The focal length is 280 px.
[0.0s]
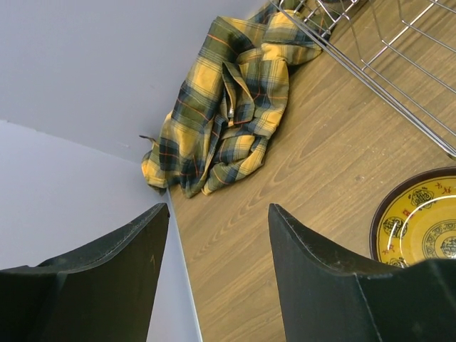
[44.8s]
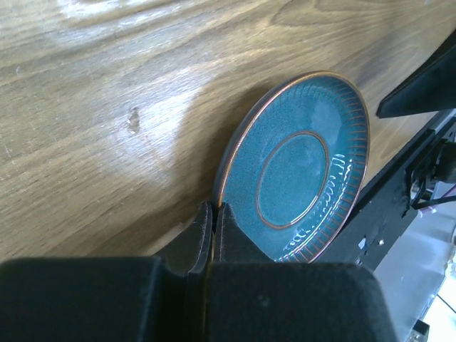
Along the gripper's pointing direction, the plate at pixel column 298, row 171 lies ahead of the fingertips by 4 centimeters.
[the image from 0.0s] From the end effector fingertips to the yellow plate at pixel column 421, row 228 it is 25 centimeters.
